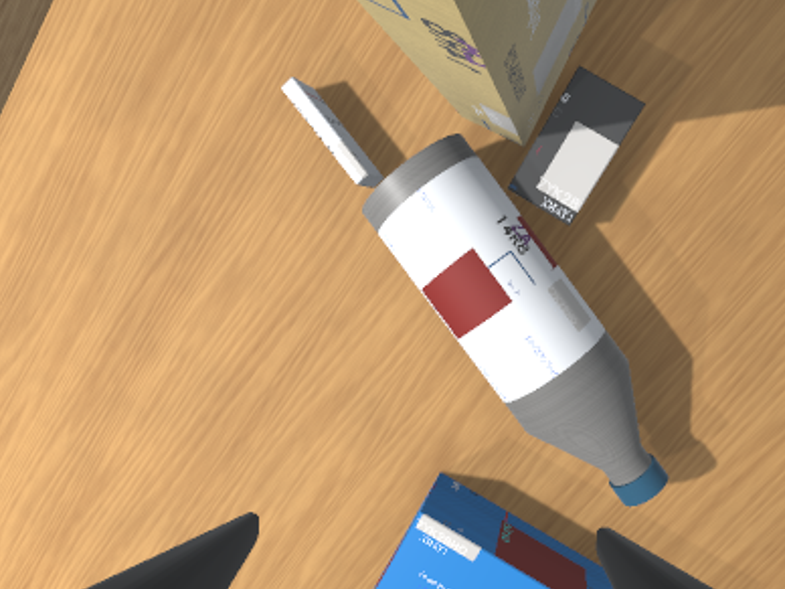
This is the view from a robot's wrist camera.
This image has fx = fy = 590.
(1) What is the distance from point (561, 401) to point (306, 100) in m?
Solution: 0.22m.
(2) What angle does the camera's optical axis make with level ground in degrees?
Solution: 72 deg.
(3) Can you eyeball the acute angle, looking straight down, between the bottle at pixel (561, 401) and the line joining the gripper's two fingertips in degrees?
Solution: 49 deg.
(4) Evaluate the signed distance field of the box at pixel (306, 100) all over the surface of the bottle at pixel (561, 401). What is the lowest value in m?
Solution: 0.02m.
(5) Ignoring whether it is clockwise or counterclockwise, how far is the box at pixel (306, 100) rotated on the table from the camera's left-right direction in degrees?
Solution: 50 deg.
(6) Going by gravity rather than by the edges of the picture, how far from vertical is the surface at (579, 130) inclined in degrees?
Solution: 90 deg.
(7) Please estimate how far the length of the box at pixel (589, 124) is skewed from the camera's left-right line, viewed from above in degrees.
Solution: 60 deg.
